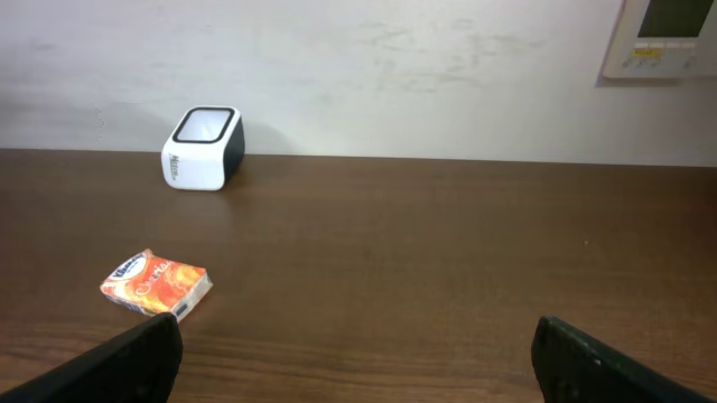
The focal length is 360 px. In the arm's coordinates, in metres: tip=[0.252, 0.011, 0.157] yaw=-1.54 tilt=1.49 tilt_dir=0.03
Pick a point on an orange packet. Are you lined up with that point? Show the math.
Orange packet: at (155, 284)
Where the gripper would land if lowered vertically: below the picture
Error right in the picture ≈ -0.174 m
Error up in the picture ≈ 0.167 m
Picture right, in the arm's axes = (cos(yaw), sin(yaw)) = (cos(-1.54), sin(-1.54)) = (0.031, -1.000)
Picture up, in the arm's axes = (-sin(yaw), cos(yaw)) = (1.000, 0.031)
Move = error right × picture right + error up × picture up = -0.174 × (0.031, -1.000) + 0.167 × (1.000, 0.031) = (0.162, 0.179) m
Target = tip + move = (0.252, 0.011) + (0.162, 0.179) = (0.414, 0.190) m
Length of the move = √(0.162² + 0.179²) = 0.241 m
Lined up (within 0.02 m)? 0.241 ≥ 0.02, so no
